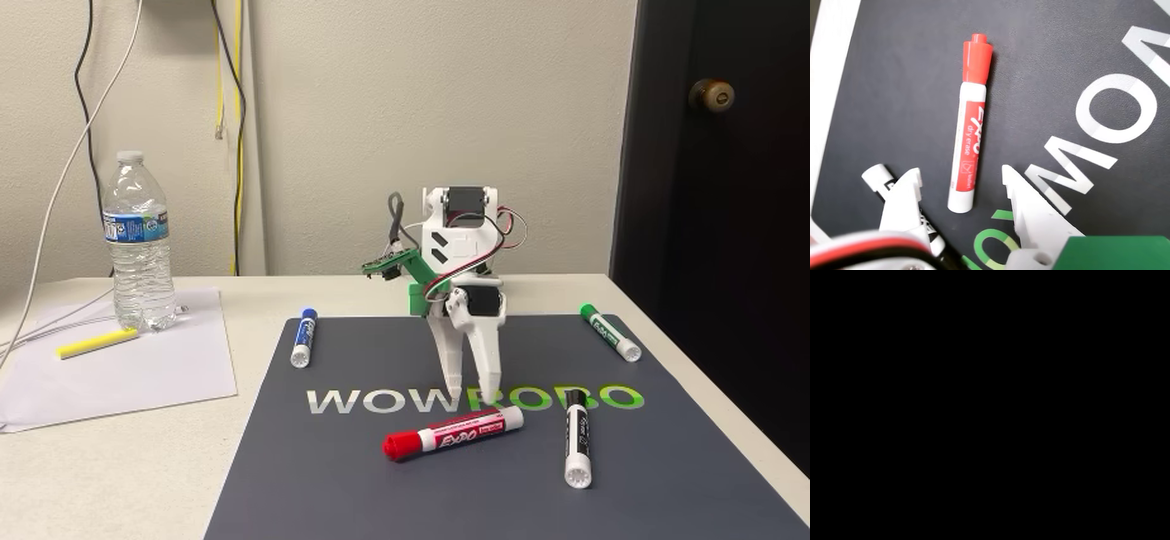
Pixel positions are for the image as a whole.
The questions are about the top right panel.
the red marker near (969, 141) real width = 22 mm.
length estimate for the red marker near (969, 141) = 157 mm.
